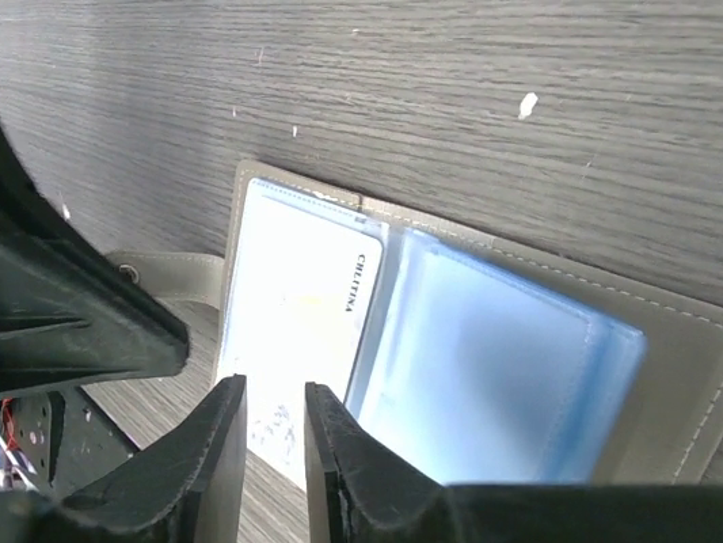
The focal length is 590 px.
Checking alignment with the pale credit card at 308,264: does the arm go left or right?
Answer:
Right.
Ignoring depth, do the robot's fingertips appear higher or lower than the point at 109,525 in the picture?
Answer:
Higher.
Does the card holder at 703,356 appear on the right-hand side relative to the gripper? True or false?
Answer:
True.
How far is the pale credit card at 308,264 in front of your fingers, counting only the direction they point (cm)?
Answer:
Around 5.1 cm.
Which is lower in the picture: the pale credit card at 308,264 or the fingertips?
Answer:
The fingertips.
